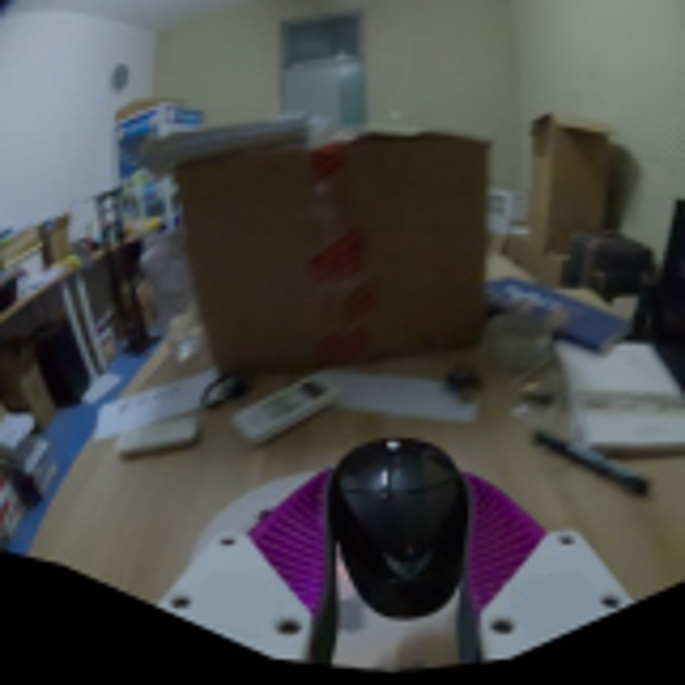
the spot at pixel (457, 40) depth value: 261.2 centimetres.
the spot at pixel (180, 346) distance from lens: 62.7 centimetres.
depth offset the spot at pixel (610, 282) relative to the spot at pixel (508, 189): -185.7 centimetres.
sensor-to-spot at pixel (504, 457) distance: 34.6 centimetres.
